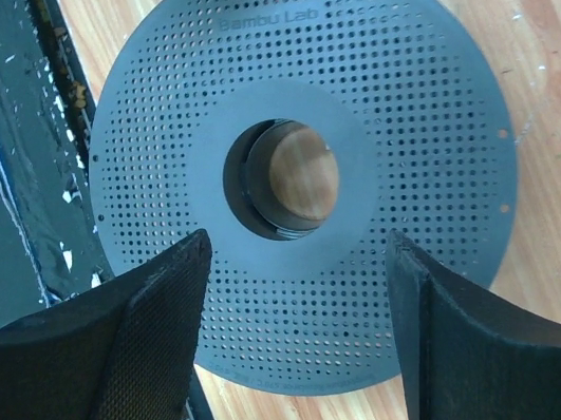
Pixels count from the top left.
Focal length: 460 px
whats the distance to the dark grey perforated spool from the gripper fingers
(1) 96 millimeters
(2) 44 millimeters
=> (1) 96 millimeters
